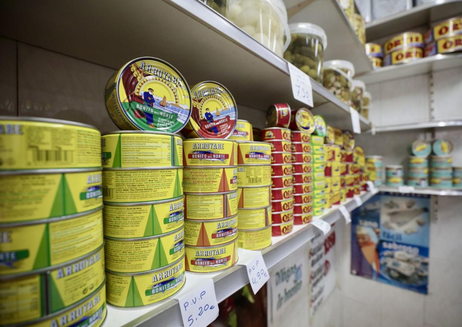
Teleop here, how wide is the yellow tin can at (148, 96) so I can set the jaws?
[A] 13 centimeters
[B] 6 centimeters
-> A
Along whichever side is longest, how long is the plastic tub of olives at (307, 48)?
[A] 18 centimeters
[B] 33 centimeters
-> A
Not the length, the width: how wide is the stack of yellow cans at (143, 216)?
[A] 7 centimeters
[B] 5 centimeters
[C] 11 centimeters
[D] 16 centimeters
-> C
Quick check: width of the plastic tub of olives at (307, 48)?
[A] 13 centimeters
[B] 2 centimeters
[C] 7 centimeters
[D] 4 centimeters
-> A
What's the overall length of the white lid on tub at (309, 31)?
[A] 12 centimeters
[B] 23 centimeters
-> A
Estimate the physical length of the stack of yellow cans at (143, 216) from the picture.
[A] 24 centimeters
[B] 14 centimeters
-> A
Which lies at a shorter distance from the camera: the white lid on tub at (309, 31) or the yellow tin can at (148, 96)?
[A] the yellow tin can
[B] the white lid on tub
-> A
